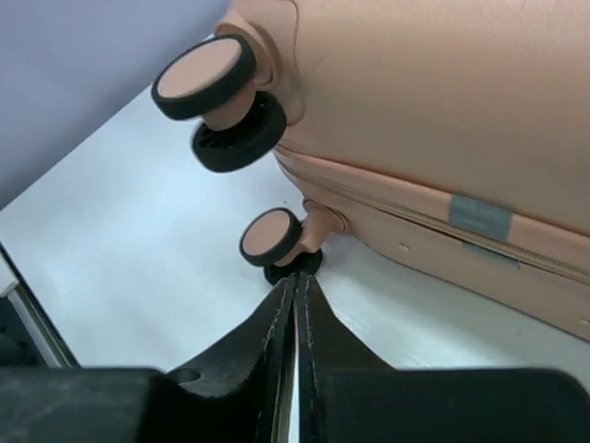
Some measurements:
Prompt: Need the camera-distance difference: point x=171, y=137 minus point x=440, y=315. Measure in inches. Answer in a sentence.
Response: Measured from the camera, point x=171, y=137 sits behind point x=440, y=315 by 10.1 inches.

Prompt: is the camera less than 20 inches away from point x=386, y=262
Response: Yes.

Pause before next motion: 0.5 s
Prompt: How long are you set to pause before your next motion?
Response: The pause before my next motion is 0.5 s.

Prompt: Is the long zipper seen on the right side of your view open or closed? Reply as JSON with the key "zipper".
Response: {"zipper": "closed"}

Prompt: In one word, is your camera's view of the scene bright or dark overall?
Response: Bright

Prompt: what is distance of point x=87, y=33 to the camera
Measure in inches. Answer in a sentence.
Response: The picture puts point x=87, y=33 at a depth of 25.4 inches.

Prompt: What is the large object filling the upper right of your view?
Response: It is a pinkish-tan suitcase.

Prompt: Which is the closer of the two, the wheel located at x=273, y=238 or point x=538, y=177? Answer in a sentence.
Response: The wheel located at x=273, y=238 and point x=538, y=177 differ in depth, and the closer of them is point x=538, y=177.

